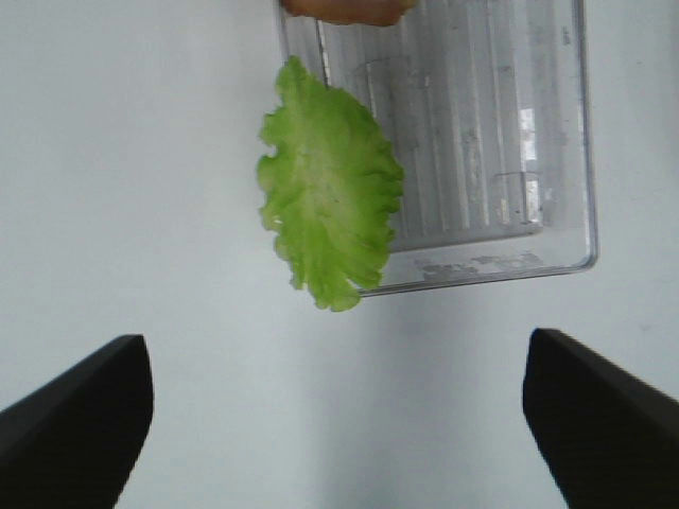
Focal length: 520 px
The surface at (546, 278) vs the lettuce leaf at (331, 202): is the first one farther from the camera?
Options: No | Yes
Yes

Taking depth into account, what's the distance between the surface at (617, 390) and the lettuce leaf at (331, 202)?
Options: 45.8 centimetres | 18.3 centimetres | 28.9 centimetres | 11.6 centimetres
18.3 centimetres

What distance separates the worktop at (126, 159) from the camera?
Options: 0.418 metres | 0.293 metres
0.293 metres

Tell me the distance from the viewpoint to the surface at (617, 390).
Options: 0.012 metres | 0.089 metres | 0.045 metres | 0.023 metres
0.089 metres

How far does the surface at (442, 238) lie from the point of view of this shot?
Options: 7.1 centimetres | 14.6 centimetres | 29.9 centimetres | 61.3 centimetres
29.9 centimetres

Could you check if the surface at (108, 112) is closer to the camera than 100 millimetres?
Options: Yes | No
No

